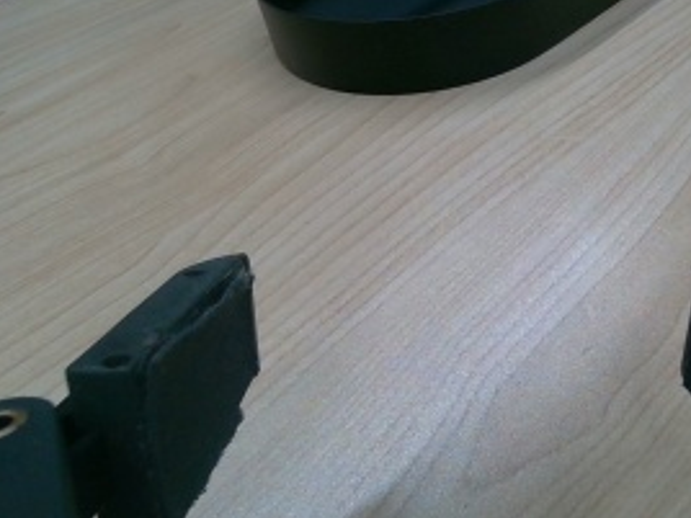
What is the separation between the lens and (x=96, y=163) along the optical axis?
0.237 m

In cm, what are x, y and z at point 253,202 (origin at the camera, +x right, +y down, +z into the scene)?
(-3.1, -2.0, 19.9)

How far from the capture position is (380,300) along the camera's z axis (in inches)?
6.20

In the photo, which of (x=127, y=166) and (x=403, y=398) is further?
(x=127, y=166)

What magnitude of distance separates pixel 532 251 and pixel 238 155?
11.9 centimetres

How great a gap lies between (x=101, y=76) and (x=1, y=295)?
142 mm

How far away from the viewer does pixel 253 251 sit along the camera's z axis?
0.183 metres

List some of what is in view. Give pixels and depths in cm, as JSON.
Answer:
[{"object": "black tray", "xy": [437, 19], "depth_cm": 20.1}]

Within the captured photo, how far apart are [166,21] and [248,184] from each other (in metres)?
0.171

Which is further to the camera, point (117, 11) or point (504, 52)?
point (117, 11)

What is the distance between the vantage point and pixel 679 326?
0.425ft

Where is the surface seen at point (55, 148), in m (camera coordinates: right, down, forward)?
(-0.121, -0.047, 0.252)

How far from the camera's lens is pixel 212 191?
20.8 centimetres

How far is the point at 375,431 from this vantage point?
5.20 inches

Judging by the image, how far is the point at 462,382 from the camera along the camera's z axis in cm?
13.5

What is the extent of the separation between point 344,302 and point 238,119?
0.370ft

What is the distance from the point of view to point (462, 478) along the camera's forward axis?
12.0 centimetres

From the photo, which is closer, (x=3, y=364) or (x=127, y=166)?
(x=3, y=364)
